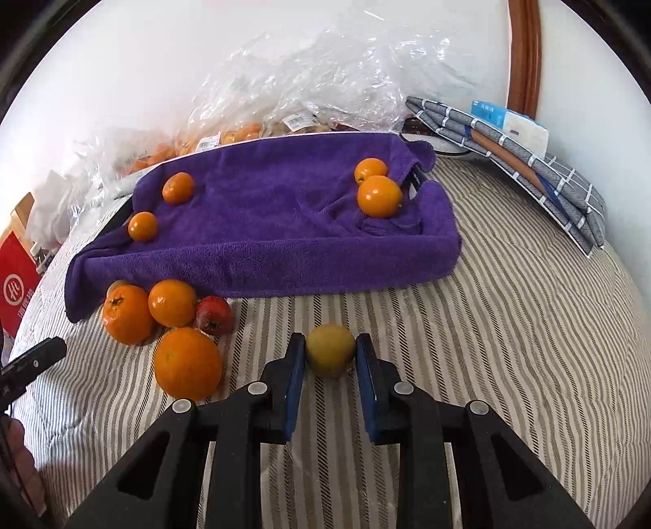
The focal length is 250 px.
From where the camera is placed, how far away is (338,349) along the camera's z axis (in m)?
0.104

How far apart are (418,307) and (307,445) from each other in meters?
0.100

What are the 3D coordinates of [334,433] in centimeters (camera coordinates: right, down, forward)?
(0.2, 7.4, 10.2)

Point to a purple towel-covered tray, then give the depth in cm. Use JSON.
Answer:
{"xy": [285, 244], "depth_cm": 13.6}

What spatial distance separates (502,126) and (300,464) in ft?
1.391

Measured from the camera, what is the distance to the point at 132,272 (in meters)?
0.148

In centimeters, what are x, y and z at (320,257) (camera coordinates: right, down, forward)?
(-0.5, -1.1, 13.8)

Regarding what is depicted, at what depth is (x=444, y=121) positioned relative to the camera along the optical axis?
10.33 inches

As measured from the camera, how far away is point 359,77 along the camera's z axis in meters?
0.278

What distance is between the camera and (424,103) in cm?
27.1

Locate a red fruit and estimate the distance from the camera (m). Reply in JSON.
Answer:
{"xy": [214, 320], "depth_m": 0.130}

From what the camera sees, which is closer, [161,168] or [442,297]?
[442,297]

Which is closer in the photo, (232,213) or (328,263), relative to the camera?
(328,263)

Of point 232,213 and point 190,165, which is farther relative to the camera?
point 190,165

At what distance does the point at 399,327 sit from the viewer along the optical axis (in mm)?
137

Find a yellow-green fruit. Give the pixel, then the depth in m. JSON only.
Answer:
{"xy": [330, 354], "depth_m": 0.103}

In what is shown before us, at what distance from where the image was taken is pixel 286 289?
15.3 cm

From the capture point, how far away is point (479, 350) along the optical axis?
0.402ft

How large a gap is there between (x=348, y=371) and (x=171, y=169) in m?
0.343

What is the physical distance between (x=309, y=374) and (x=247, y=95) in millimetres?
442
